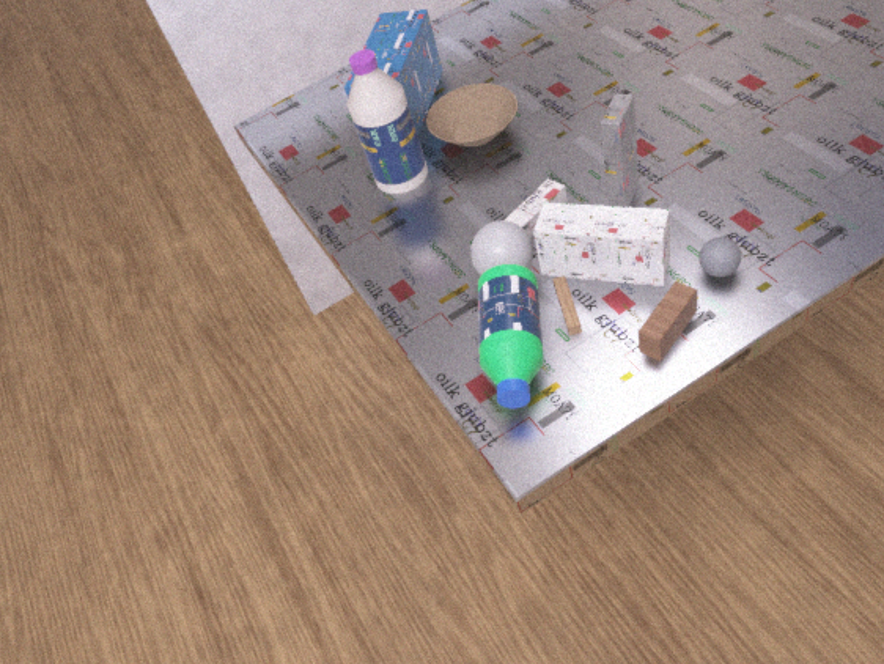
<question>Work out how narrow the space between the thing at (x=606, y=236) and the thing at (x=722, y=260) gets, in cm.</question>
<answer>3.1 cm</answer>
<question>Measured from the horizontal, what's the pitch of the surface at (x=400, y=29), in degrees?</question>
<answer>0 deg</answer>
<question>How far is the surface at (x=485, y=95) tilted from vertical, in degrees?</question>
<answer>42 deg</answer>
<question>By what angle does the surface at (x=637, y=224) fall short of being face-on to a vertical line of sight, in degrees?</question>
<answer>0 deg</answer>
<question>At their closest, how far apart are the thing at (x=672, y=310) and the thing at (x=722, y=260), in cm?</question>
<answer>3.8 cm</answer>
